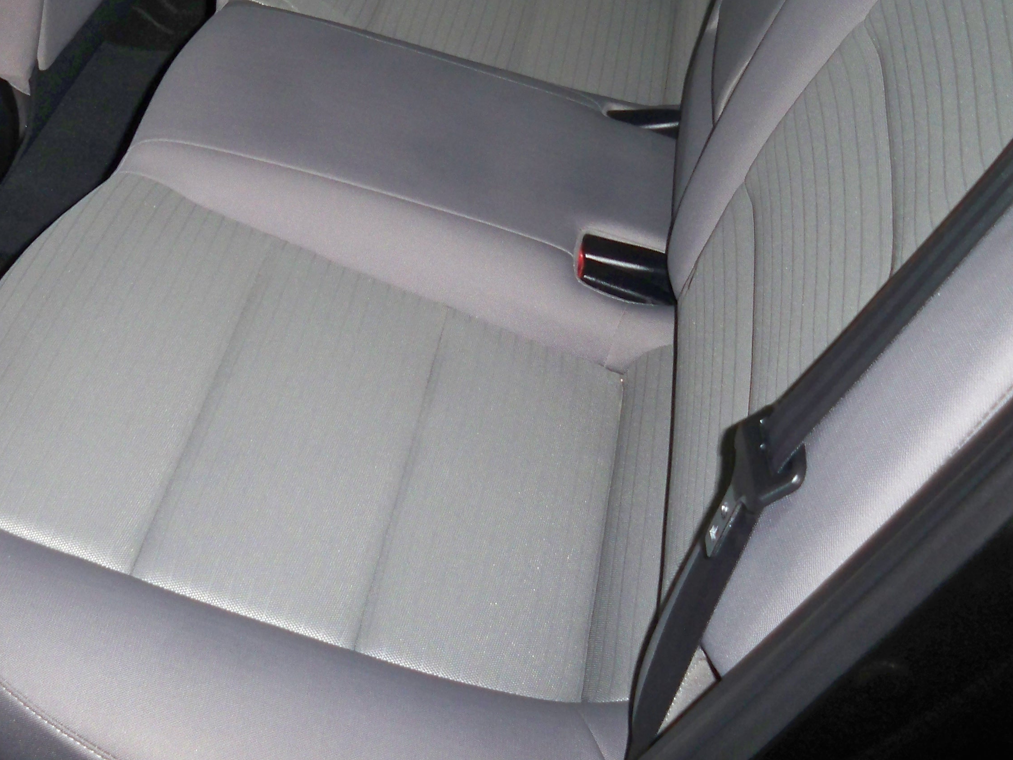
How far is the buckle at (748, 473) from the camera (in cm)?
87.0
